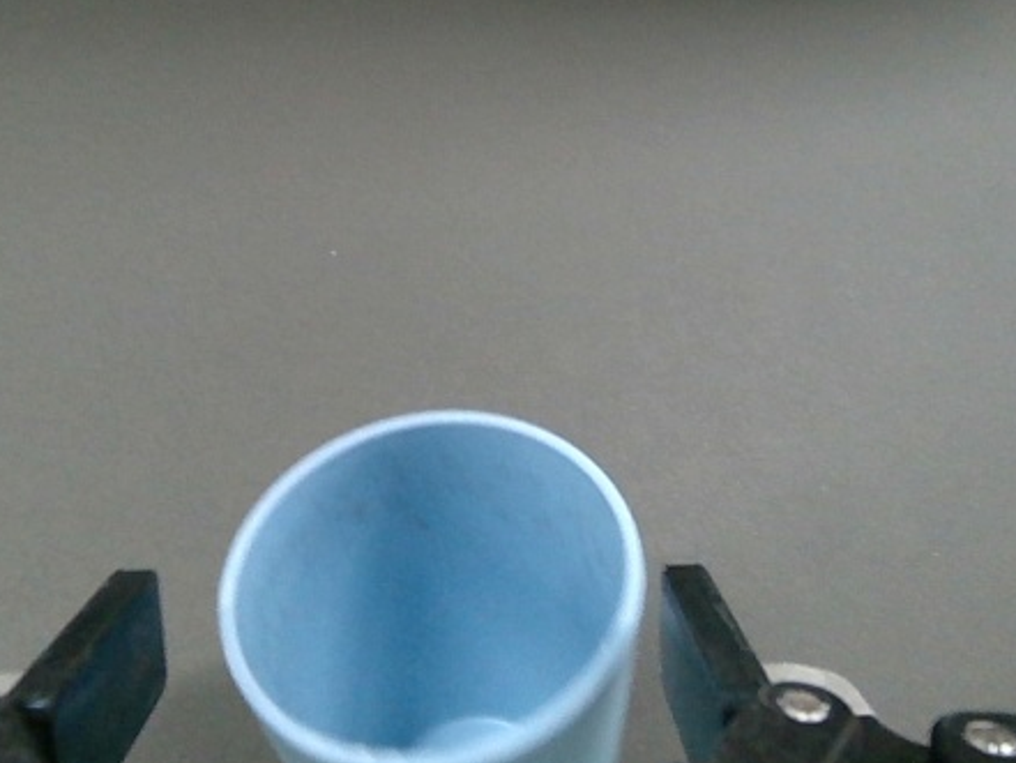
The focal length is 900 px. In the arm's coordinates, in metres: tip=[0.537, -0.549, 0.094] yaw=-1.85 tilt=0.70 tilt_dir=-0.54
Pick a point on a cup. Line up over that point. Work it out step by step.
Cup: at (429, 591)
Spot straight below the gripper: (380, 680)
Offset right in the image ~ 0.009 m
Offset up in the image ~ 0.017 m
Image right, in the arm's axes = (cos(yaw), sin(yaw)) = (cos(-1.85), sin(-1.85)) = (-0.276, -0.961)
Image up, in the arm's axes = (-sin(yaw), cos(yaw)) = (0.961, -0.276)
Move = offset right * image right + offset up * image up = 0.009 * (-0.276, -0.961) + 0.017 * (0.961, -0.276) = (0.014, -0.013) m
Target = tip + move = (0.537, -0.549) + (0.014, -0.013) = (0.551, -0.562) m
Distance to move = sqrt(0.014**2 + (-0.013)**2) = 0.019 m
Lined up before moving (within 0.02 m)? 0.019 < 0.02, so yes
